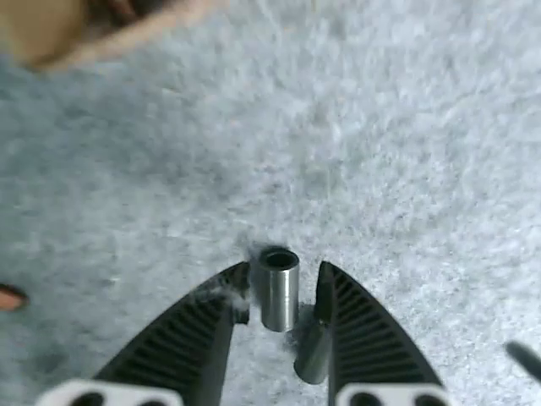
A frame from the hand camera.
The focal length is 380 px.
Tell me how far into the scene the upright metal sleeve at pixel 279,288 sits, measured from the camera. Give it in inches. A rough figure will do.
Roughly 7 inches.
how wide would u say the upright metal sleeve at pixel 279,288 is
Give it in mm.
The upright metal sleeve at pixel 279,288: about 17 millimetres.
